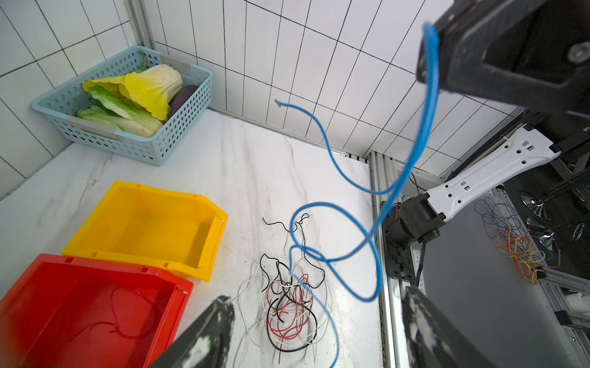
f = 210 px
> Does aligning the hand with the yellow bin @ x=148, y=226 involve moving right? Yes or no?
no
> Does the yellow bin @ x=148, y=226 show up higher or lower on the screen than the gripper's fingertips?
higher
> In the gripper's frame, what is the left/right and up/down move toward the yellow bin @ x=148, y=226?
left by 28.7 cm and down by 14.7 cm
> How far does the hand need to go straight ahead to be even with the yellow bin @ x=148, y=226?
approximately 24.3 cm
